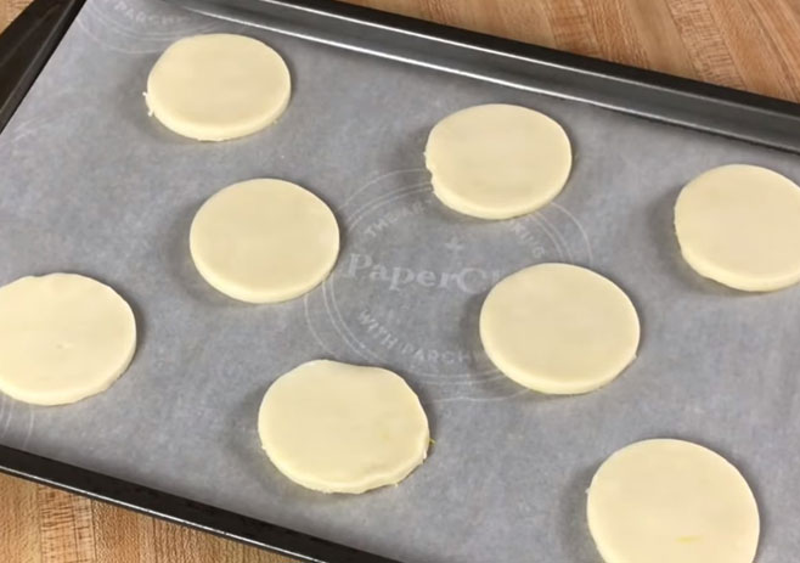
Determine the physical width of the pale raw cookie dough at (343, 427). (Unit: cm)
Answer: 7.0
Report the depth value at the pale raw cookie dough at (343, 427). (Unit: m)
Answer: 0.674
